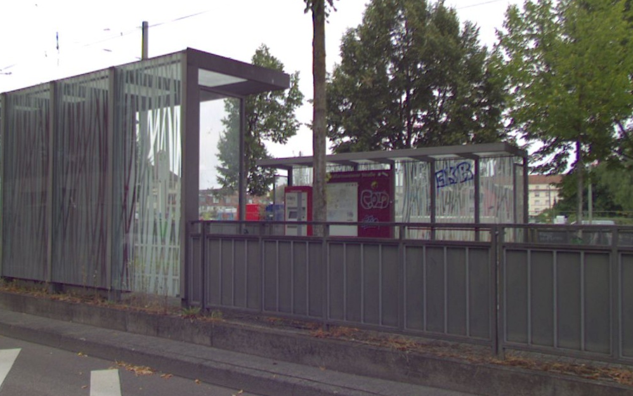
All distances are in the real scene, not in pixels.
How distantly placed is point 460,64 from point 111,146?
2341 cm

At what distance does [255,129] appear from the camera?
69.7ft

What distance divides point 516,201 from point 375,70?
47.3ft

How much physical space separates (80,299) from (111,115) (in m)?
2.16

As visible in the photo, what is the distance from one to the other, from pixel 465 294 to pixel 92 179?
4.68 meters

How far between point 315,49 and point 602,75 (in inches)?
452

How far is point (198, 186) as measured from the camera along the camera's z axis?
6.50 meters

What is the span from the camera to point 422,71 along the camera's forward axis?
3009 centimetres

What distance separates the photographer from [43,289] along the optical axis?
7.94 meters

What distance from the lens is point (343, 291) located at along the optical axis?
535 centimetres

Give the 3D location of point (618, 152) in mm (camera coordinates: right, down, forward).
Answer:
(11332, -1695, 26314)

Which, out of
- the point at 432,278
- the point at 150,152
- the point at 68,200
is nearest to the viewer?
the point at 432,278

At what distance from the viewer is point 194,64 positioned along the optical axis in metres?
6.54

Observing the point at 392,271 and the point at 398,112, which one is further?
the point at 398,112

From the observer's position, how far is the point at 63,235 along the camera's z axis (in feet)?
25.3

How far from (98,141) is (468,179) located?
12412 millimetres

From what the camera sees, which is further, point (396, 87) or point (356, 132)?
point (356, 132)

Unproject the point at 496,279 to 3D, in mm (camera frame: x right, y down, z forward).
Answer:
(1251, 560, 4732)

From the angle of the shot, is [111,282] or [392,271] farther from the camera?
[111,282]

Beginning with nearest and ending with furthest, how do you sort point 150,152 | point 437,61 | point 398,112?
point 150,152, point 437,61, point 398,112

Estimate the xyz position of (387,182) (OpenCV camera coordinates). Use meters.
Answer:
(1.97, -0.44, 18.65)

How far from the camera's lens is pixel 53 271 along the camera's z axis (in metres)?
7.65

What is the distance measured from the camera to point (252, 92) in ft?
27.0
